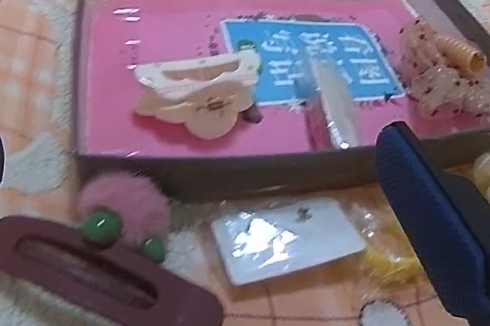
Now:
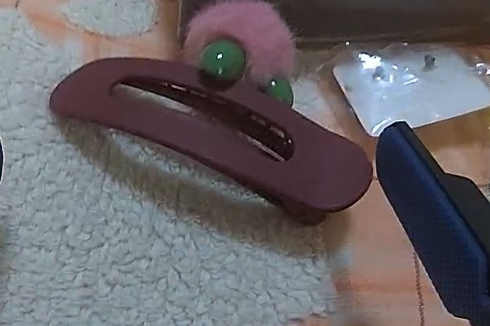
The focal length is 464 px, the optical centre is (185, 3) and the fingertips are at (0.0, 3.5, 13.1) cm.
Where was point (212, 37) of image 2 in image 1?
[93, 209]
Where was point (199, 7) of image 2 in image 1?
[89, 178]
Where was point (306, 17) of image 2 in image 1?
[191, 178]
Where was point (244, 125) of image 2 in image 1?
[122, 276]
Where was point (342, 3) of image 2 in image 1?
[224, 166]
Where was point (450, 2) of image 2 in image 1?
[328, 159]
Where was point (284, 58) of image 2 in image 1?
[157, 223]
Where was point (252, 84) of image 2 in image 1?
[126, 246]
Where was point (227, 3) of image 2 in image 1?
[109, 178]
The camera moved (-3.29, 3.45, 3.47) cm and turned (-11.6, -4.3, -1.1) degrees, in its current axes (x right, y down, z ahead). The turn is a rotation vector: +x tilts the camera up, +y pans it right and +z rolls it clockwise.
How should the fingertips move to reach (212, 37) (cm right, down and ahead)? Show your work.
Same point in image 1: (93, 209)
Lens distortion: too large to triangulate
Estimated depth ≈ 15.0 cm
Right of the camera = (x - centre x) × depth / focal length = (212 - 185) × 15.0 / 464 = 0.9 cm
Down from the camera = (y - centre y) × depth / focal length = (37 - 3) × 15.0 / 464 = 1.1 cm
From the fingertips = (right, down, depth) - fingertips = (0.9, 1.1, 15.0) - (0.0, 3.5, 13.1) = (0.9, -2.4, 1.9) cm
Between the fingers? no
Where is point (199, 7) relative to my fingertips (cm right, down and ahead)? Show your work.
Same point in image 1: (89, 178)
Lens distortion: too large to triangulate
Estimated depth ≈ 17.0 cm
Right of the camera = (x - centre x) × depth / focal length = (199 - 185) × 17.0 / 464 = 0.5 cm
Down from the camera = (y - centre y) × depth / focal length = (7 - 3) × 17.0 / 464 = 0.1 cm
From the fingertips = (right, down, depth) - fingertips = (0.5, 0.1, 17.0) - (0.0, 3.5, 13.1) = (0.5, -3.4, 3.9) cm
Between the fingers? no
